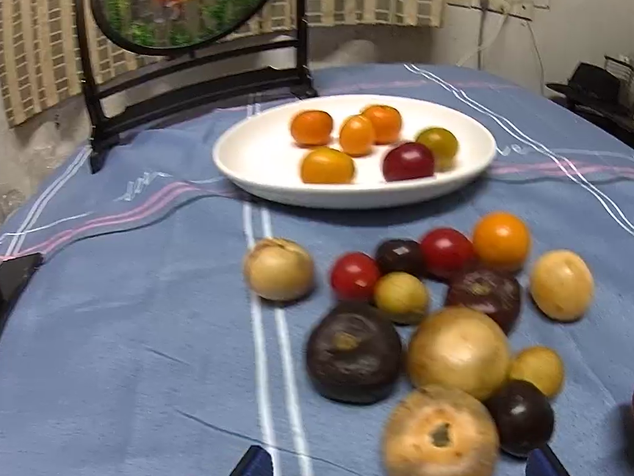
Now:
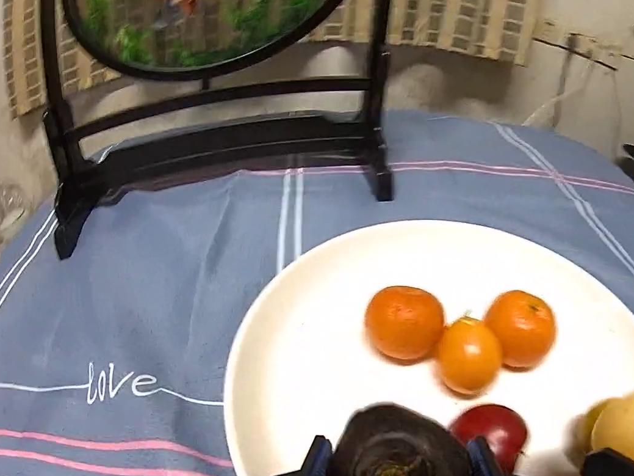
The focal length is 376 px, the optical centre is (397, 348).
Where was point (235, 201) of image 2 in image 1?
[215, 121]
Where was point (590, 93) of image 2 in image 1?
[510, 43]
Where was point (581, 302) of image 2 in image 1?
[431, 117]
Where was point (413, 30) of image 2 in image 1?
[343, 12]
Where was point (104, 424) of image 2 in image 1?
[138, 201]
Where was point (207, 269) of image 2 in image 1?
[202, 142]
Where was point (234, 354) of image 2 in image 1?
[221, 141]
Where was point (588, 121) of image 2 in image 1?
[510, 67]
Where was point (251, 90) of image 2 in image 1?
[222, 55]
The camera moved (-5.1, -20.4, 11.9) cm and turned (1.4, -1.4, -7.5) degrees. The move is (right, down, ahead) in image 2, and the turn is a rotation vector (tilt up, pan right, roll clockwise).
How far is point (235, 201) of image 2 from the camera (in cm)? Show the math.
In image 1: (215, 121)
Lens distortion: too large to triangulate
Estimated depth ≈ 31.0 cm
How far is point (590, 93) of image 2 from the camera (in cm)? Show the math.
In image 1: (510, 43)
Lens distortion: too large to triangulate
Estimated depth ≈ 87.0 cm
